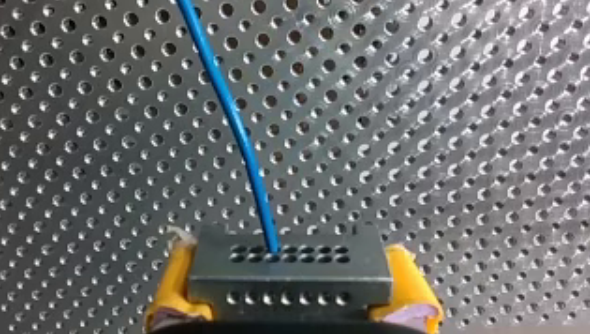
From the viewpoint of this photo, pixel column 261, row 12 is 35 cm away.
The estimated distance from pixel column 64, row 241 to pixel column 394, row 32 is 28 cm.
Along the camera's viewing axis, pixel column 323, row 74 is 36 cm out.
The estimated distance from pixel column 250, row 316 to pixel column 261, row 12 is 27 cm.
In camera coordinates, pixel column 250, row 316 has a depth of 12 cm.
Judging by eye, pixel column 64, row 241 is 42 cm from the camera.
